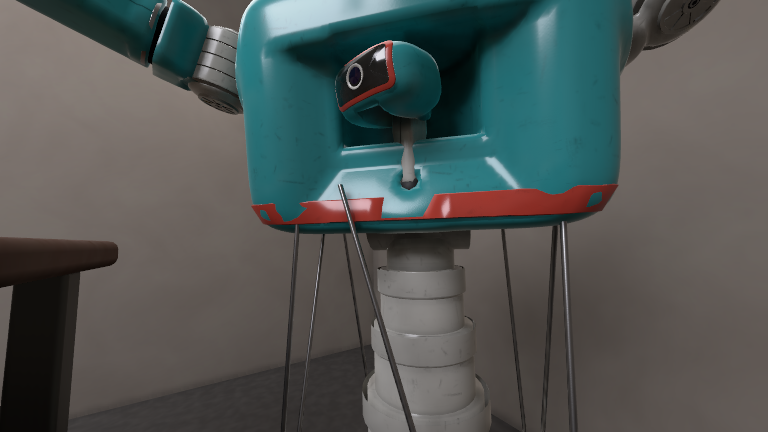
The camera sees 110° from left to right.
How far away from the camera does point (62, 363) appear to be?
520 mm

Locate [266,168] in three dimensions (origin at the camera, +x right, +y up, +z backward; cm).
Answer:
(-13.7, 5.6, -31.8)

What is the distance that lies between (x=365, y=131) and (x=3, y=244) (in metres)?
0.428

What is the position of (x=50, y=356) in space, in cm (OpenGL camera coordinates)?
(-62.1, -26.2, -50.7)

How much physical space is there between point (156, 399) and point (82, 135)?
1.284 metres

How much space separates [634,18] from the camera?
0.916 feet

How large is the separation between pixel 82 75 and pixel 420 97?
6.041ft

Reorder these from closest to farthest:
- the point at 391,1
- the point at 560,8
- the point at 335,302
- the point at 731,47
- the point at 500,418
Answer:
the point at 560,8
the point at 391,1
the point at 731,47
the point at 500,418
the point at 335,302

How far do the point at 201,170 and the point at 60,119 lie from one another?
55.9 cm

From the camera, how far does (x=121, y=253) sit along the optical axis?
1291 millimetres

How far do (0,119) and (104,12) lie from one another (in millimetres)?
1544

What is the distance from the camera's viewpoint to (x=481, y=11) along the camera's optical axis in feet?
0.859

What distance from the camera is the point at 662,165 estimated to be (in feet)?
2.380

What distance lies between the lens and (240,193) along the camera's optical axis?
5.194 feet

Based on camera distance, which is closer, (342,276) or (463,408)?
(463,408)

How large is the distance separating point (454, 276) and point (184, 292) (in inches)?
61.87

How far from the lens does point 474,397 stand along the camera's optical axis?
0.348 m

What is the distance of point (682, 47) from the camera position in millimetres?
701

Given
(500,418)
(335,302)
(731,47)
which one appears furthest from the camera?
(335,302)

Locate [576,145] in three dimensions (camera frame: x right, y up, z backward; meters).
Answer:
(0.175, 0.064, -0.247)

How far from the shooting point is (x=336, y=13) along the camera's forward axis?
287 millimetres

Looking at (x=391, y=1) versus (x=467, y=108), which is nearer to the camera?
(x=391, y=1)

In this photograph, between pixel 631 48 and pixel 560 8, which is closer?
pixel 560 8
